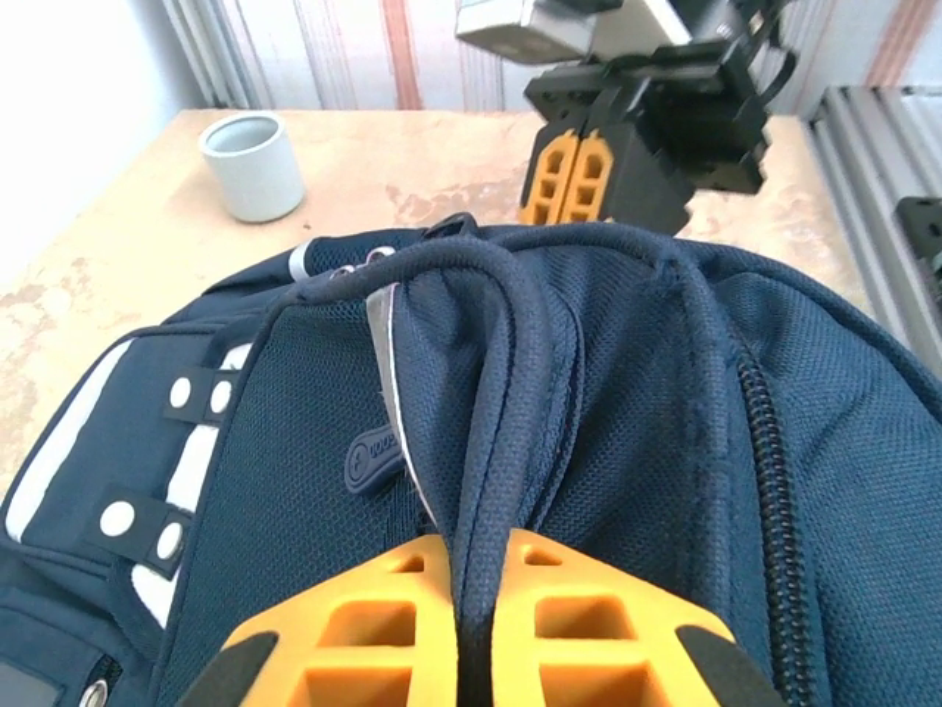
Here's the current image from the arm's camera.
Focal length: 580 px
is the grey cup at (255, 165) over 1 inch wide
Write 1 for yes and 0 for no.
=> 1
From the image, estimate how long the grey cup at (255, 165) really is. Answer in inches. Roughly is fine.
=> Probably 4 inches.
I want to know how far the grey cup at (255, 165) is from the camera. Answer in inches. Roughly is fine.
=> Close to 19 inches.
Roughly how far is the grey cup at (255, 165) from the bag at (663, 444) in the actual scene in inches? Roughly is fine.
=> They're about 19 inches apart.
